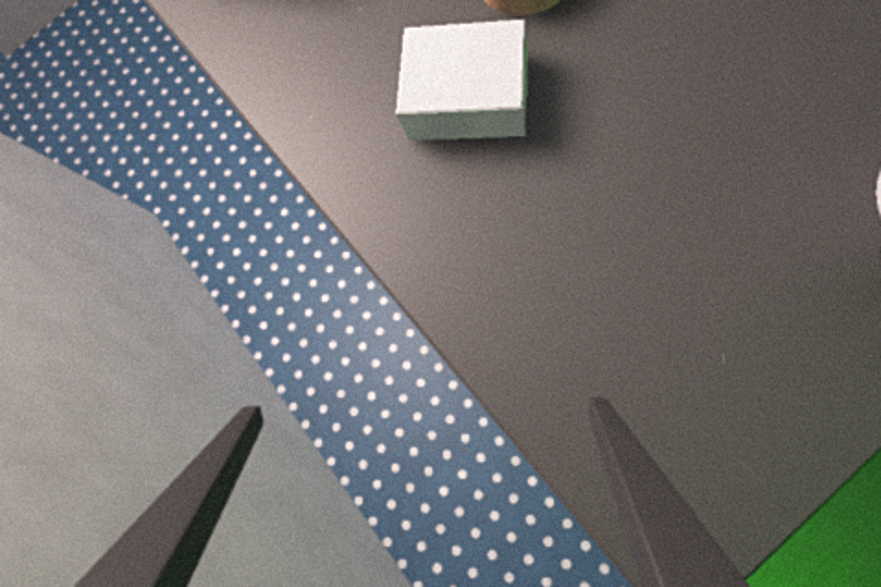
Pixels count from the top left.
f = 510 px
To touch the block at pixel (464,81), the robot must shift its gripper one centimetre to the right, six centimetres up and fifteen centimetres forward.
In the left-right direction, the point at (810,350) is displaced from the claw by fourteen centimetres to the right.
Along the tool axis, the point at (810,350) sits beyond the tool tip by seven centimetres.
